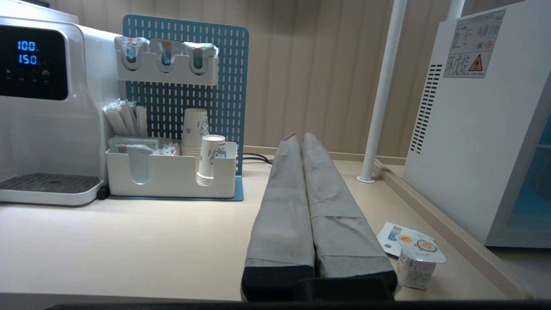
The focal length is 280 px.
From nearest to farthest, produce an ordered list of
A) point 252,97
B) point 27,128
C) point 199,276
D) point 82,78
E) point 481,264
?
1. point 199,276
2. point 481,264
3. point 82,78
4. point 27,128
5. point 252,97

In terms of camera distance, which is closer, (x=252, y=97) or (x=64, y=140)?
(x=64, y=140)

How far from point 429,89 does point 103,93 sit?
2.591 ft

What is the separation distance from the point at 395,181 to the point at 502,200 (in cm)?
31.3

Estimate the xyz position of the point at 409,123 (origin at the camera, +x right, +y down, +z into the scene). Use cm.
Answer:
(49.0, -12.9, 104.3)

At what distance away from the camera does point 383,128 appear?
104.7cm

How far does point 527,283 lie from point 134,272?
601 millimetres

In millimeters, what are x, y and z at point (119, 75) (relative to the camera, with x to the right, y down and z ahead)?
(-331, -173, 592)

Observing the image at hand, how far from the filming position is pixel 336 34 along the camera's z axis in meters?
0.938

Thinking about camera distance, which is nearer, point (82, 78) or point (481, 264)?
point (481, 264)

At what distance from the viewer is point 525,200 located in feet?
2.217

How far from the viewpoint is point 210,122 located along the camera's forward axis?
74.3 cm

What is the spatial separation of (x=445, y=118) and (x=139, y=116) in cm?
71.4

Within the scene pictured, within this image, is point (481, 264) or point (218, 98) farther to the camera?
point (218, 98)

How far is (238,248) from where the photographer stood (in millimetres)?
493

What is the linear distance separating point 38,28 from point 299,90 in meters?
0.704

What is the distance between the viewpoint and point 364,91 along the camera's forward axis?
1.001m

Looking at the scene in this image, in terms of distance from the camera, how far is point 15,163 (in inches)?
24.37

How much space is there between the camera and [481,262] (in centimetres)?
49.1

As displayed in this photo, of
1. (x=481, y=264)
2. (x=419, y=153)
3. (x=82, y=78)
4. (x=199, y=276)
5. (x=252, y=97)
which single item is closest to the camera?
(x=199, y=276)

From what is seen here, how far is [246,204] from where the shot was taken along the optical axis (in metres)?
0.657

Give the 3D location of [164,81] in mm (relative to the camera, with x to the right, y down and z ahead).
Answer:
(-242, -166, 607)

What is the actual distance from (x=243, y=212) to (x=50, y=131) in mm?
458
